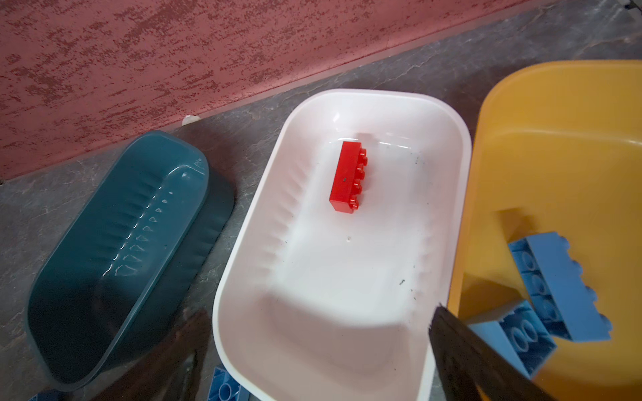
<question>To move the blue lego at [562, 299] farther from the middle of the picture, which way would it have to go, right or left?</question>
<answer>right</answer>
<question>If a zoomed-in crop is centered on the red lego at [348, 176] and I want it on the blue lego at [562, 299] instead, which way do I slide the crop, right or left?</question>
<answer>right</answer>
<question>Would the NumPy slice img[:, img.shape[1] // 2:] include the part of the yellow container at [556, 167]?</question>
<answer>yes</answer>
